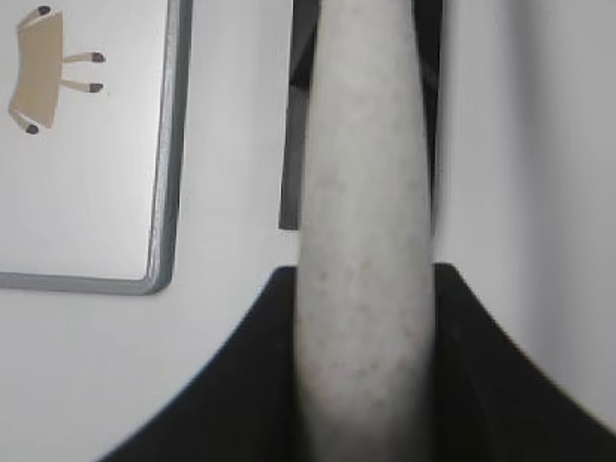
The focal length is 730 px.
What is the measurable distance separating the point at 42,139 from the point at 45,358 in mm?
111

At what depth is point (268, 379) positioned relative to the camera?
3.44 inches

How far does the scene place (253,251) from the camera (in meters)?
0.383

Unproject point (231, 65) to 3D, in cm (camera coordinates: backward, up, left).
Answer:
(-38.5, 8.7, 4.0)

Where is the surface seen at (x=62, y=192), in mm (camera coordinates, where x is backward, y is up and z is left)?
(-389, 21, 125)

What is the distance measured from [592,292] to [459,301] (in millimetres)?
284

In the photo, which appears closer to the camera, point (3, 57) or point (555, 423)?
point (555, 423)

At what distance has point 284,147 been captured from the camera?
380mm

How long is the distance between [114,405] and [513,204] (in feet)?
0.742

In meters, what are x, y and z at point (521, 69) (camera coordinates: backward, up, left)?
(-0.365, 0.083, -0.109)

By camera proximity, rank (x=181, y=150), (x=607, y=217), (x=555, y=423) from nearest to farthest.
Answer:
1. (x=555, y=423)
2. (x=607, y=217)
3. (x=181, y=150)

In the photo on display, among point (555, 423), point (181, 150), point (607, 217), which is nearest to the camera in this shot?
point (555, 423)

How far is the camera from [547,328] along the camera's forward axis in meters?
0.363

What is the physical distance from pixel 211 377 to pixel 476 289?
0.297 m

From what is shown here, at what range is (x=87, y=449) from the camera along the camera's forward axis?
0.393m

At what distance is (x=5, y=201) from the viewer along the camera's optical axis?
39.3cm

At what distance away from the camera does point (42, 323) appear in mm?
396

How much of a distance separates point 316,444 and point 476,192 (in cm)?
29.2

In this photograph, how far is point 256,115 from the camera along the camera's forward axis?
0.383m

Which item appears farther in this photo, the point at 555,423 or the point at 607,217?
the point at 607,217

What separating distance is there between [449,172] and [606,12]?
0.115 metres

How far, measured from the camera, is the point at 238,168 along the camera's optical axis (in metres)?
0.385
